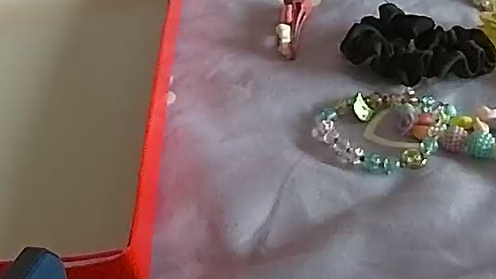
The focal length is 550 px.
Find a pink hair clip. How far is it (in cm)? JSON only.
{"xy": [295, 3], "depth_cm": 35.3}
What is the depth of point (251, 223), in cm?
22.9
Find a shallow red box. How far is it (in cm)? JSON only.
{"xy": [9, 127], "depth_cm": 28.8}
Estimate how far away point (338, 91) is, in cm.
30.2
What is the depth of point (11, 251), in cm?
22.1
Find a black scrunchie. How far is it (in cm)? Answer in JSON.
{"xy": [404, 47], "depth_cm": 30.3}
